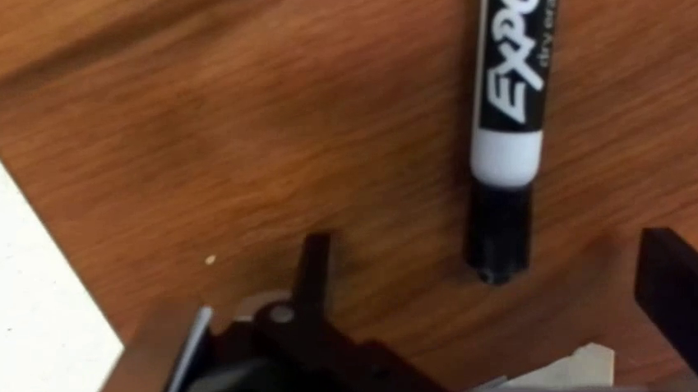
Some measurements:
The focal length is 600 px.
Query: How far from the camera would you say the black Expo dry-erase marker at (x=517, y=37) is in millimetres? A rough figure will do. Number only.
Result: 129
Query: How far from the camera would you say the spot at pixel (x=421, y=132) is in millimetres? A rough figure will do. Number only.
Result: 151
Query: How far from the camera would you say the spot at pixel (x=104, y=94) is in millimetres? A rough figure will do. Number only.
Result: 146
